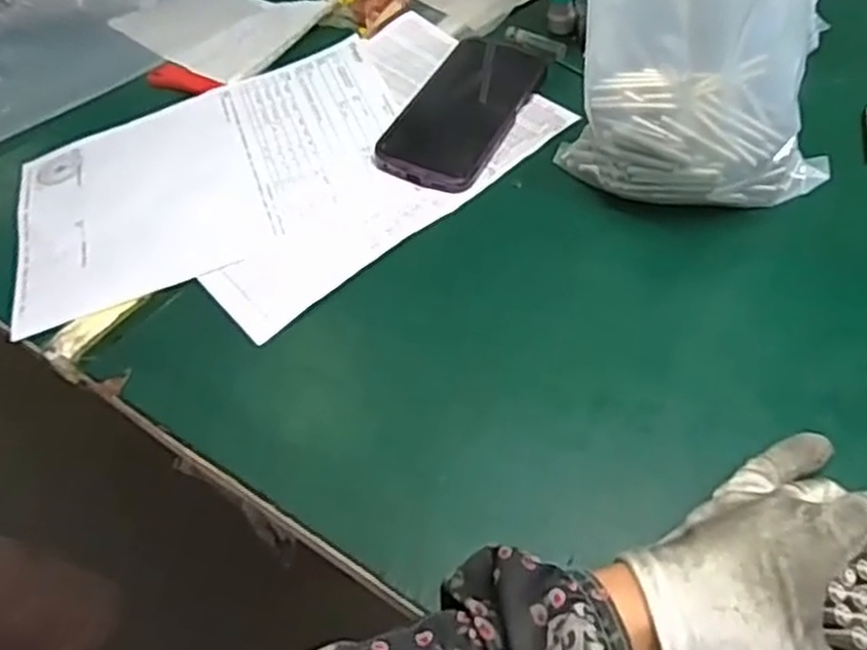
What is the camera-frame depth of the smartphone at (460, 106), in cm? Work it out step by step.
Opposite edges: (509, 44), (412, 183)
True span parallel to the image plane: about 13.2 cm
Span in pixels = sqrt((509 - 412)^2 + (183 - 44)^2) = 169 px
Focal length: about 780 px
Depth = focal length * true span / span in pixels = 780 * 13.2 / 169 = 60.9 cm
